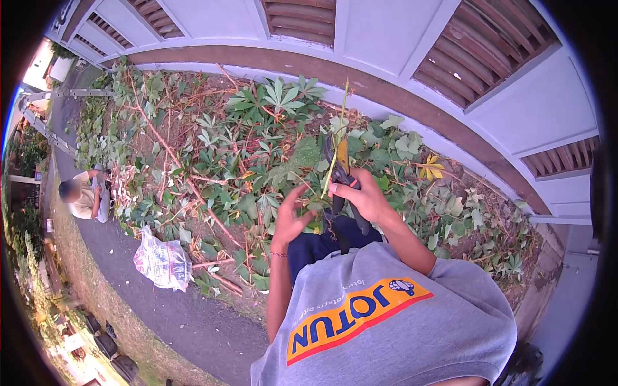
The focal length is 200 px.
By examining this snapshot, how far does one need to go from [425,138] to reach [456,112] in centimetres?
49.0

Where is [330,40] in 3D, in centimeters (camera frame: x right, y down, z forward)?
(13.1, -76.0, 75.6)

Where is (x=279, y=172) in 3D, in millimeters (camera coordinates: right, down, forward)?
(-54, -49, 442)

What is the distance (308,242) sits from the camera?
2.090ft

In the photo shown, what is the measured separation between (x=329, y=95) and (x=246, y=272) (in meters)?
1.432

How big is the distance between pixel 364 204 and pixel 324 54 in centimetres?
90.5

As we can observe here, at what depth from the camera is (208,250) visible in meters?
1.402

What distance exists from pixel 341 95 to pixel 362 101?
14.9 cm

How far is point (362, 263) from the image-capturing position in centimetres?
31.7

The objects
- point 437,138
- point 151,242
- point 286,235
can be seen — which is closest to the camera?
point 286,235

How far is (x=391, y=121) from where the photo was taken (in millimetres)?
1112

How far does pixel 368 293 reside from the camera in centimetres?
23.9

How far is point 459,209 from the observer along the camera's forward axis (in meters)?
1.211

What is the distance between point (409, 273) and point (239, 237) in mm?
1330

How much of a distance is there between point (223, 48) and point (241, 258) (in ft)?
4.899

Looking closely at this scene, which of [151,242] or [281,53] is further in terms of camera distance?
[151,242]

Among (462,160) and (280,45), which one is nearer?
(280,45)

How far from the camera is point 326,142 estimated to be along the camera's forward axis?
1.367m

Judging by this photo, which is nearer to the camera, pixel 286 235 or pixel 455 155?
pixel 286 235

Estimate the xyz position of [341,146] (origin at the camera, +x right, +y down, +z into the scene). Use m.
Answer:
(0.055, -0.071, 0.284)

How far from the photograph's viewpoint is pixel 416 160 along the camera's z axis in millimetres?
1304

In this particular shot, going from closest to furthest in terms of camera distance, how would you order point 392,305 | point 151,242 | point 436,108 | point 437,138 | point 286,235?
point 392,305, point 286,235, point 436,108, point 437,138, point 151,242

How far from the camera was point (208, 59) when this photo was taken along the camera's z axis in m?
1.189
